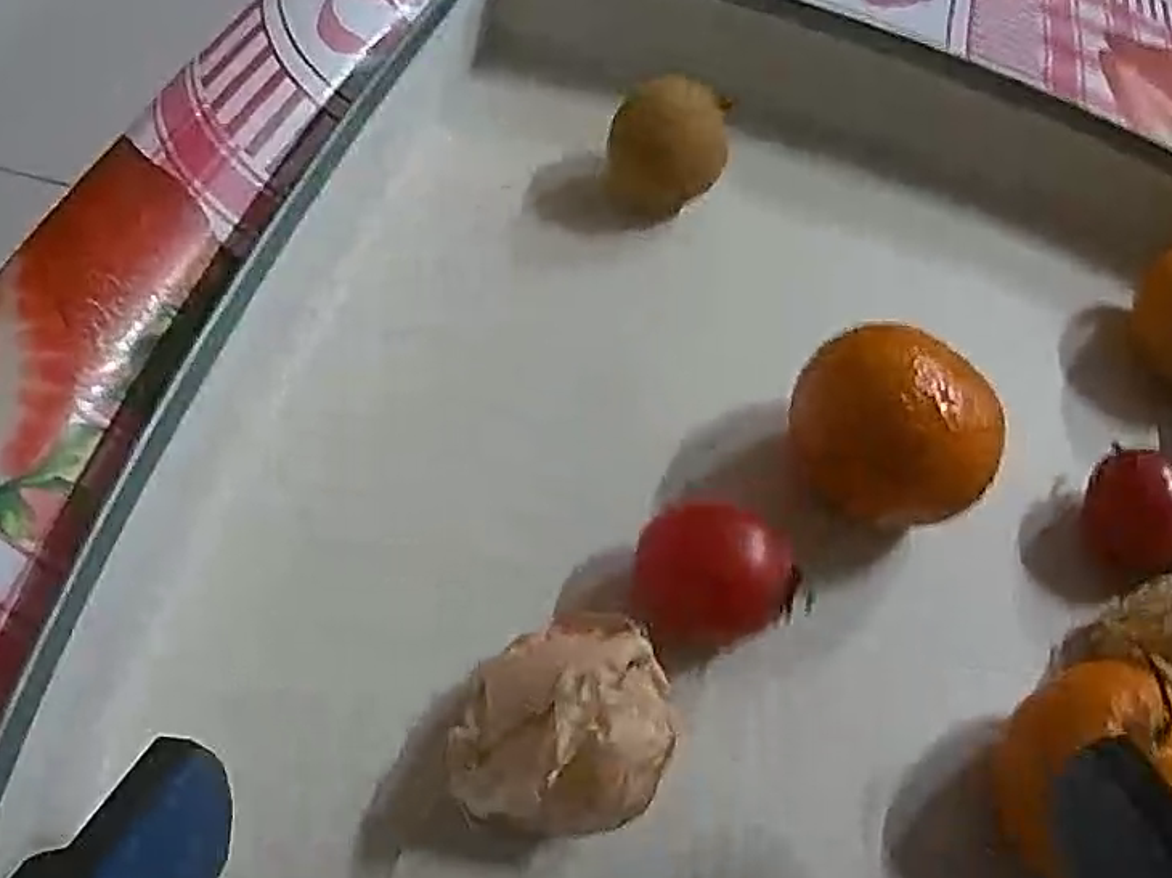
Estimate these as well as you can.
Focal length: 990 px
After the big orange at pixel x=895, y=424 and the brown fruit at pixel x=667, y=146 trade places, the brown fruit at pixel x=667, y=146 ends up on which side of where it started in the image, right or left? Right.
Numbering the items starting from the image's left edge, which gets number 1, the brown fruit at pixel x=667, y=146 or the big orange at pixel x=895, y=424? The brown fruit.
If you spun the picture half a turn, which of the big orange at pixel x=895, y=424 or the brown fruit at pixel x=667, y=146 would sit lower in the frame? The brown fruit.
